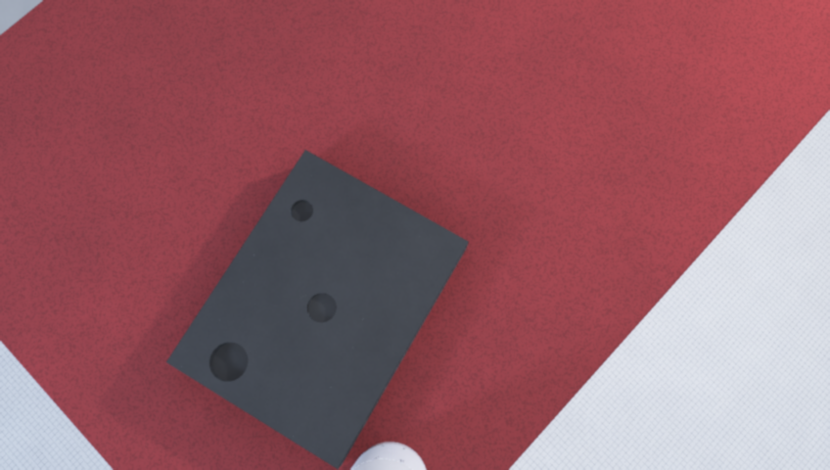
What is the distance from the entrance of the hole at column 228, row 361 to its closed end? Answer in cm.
0.8 cm
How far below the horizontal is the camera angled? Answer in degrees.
77 deg
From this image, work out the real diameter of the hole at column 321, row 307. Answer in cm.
2.0 cm
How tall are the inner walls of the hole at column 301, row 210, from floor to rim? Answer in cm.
0.5 cm
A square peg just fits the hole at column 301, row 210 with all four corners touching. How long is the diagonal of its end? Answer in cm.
1.6 cm
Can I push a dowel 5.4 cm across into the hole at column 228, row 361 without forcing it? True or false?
False
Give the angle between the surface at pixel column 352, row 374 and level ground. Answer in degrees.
0 deg
